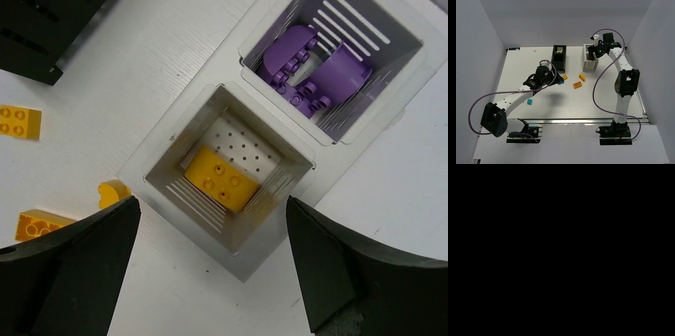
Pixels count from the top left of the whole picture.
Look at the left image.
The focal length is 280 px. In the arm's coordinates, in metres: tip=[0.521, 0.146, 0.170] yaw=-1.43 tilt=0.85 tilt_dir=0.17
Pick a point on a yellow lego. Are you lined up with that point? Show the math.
Yellow lego: pixel (221, 185)
Spot straight below the gripper: (221, 187)
Error right in the picture ≈ 0.000 m
Error up in the picture ≈ 0.002 m
Picture right, in the arm's axes = (cos(yaw), sin(yaw)) = (cos(-1.43), sin(-1.43)) = (0.140, -0.990)
Picture up, in the arm's axes = (-sin(yaw), cos(yaw)) = (0.990, 0.140)
Move = error right · picture right + error up · picture up = 0.000 · (0.140, -0.990) + 0.002 · (0.990, 0.140) = (0.002, 0.000) m
New position = tip + move = (0.521, 0.146) + (0.002, 0.000) = (0.523, 0.146) m
Distance to move = √(0.002² + 0.000²) = 0.002 m
Lined up (within 0.02 m)? 0.002 < 0.02, so yes
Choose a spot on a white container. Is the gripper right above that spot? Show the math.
White container: pixel (168, 150)
Spot straight below the gripper: (221, 187)
Error right in the picture ≈ -0.029 m
Error up in the picture ≈ 0.029 m
Picture right, in the arm's axes = (cos(yaw), sin(yaw)) = (cos(-1.43), sin(-1.43)) = (0.140, -0.990)
Picture up, in the arm's axes = (-sin(yaw), cos(yaw)) = (0.990, 0.140)
Move = error right · picture right + error up · picture up = -0.029 · (0.140, -0.990) + 0.029 · (0.990, 0.140) = (0.025, 0.033) m
New position = tip + move = (0.521, 0.146) + (0.025, 0.033) = (0.546, 0.179) m
Distance to move = √(0.025² + 0.033²) = 0.041 m
Lined up (within 0.02 m)? 0.041 ≥ 0.02, so no
